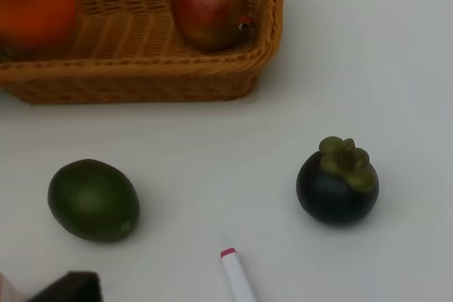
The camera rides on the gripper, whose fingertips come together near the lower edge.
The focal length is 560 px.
| remaining gripper advance to the mangosteen at (x=336, y=180) (centimetres) | 26.6 |
| remaining gripper advance to the lime at (x=92, y=198) (centimetres) | 26.4 |
| the mangosteen at (x=336, y=180) lateral displacement relative to the gripper (centimetres; positive means left) | -2.3 |
| the lime at (x=92, y=198) left/right of gripper | left |
